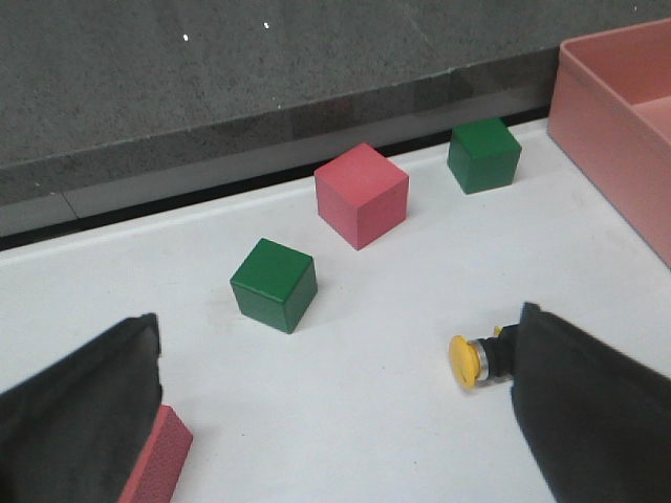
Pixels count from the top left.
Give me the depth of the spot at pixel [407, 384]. 0.387 meters.
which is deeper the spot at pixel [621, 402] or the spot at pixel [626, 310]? The spot at pixel [626, 310].
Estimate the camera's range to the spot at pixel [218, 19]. 0.569 meters.
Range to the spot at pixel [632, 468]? 0.070 meters.
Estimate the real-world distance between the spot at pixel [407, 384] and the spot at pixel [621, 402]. 0.329 meters.
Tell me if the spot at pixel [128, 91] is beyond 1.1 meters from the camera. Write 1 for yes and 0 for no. 0
